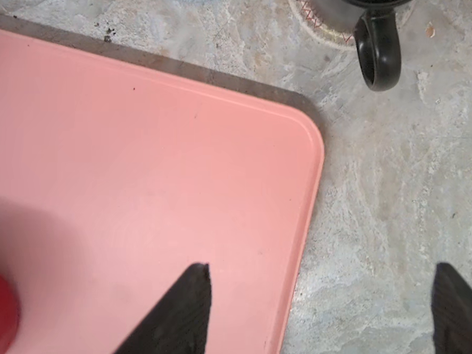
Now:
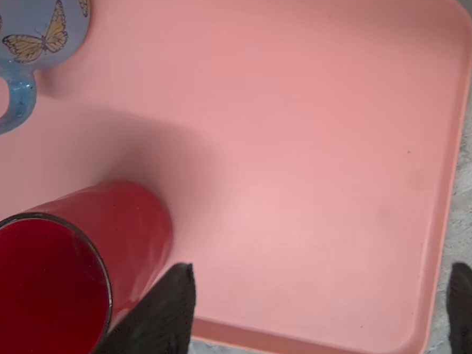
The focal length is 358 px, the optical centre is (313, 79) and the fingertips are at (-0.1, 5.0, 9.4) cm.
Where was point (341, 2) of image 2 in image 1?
[207, 106]
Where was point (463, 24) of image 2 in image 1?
[315, 139]
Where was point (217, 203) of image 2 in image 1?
[69, 288]
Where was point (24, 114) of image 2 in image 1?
out of view
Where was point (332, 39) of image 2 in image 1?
[195, 139]
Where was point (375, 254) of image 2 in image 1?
[220, 349]
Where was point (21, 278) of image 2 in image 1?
out of view
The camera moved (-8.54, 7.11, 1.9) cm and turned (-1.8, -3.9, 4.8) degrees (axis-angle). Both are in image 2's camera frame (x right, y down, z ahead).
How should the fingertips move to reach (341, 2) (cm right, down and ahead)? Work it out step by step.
Match in image 1: (207, 106)
Lens distortion: small
Corrected for the turn = (207, 106) rotated by (1.8, 3.9, -4.8) degrees = (235, 102)
Disparity in x = 235 - 341 = -106 px
Pixels from centre = 235 - 313 = -78 px
Depth = (focal length × move right - pixels from centre × move ahead) / disparity = (358 × (-8.54) - (-78) × 1.9) / (-106) = (-3057.32 - (-148.2)) / (-106) = -2909.12 / (-106) = 27.4 cm
Right of the camera ≈ 2.2 cm
Down from the camera ≈ -5.5 cm
Offset = (right, down, depth) - fingertips = (2.2, -5.5, 27.4) - (-0.1, 5.0, 9.4) = (2.3, -10.5, 18.0) cm
Would closing now pinch that exact spot? no
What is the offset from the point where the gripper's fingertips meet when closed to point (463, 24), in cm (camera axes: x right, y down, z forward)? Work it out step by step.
Match in image 1: (315, 139)
Lens distortion: small
Corrected for the turn = (315, 139) rotated by (1.8, 3.9, -4.8) degrees = (344, 126)
Disparity in x = 344 - 463 = -119 px
Pixels from centre = 344 - 313 = 31 px
Depth = (focal length × move right - pixels from centre × move ahead) / disparity = (358 × (-8.54) - 31 × 1.9) / (-119) = (-3057.32 - 58.9) / (-119) = -3116.22 / (-119) = 26.2 cm
Right of the camera ≈ 11.1 cm
Down from the camera ≈ -3.8 cm
Offset = (right, down, depth) - fingertips = (11.1, -3.8, 26.2) - (-0.1, 5.0, 9.4) = (11.2, -8.8, 16.8) cm
Would closing now pinch that exact spot? no
